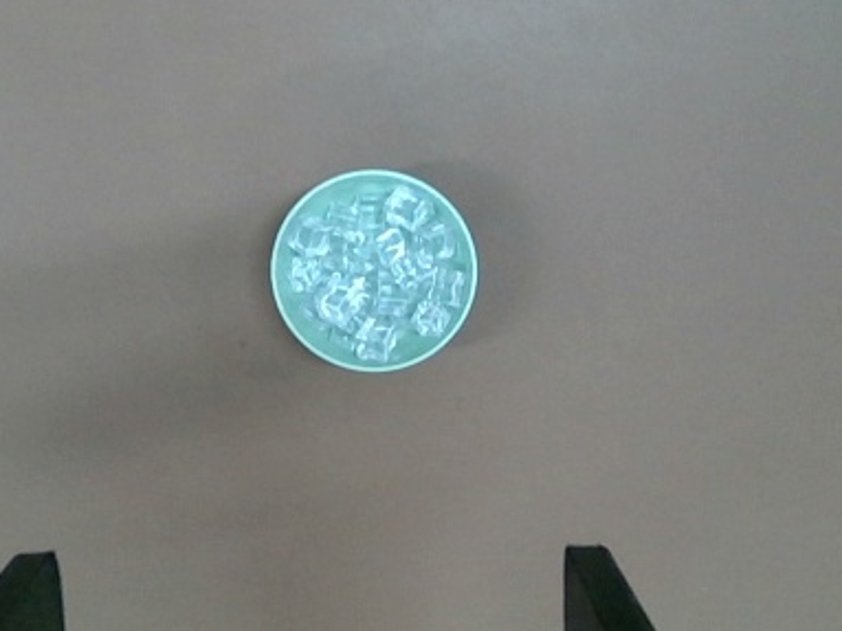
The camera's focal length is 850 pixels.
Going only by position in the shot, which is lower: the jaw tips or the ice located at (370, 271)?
In the shot, the jaw tips appear lower than the ice located at (370, 271).
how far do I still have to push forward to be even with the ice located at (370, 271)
The ice located at (370, 271) is 410 mm ahead.
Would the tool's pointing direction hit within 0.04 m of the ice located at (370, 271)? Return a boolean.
True
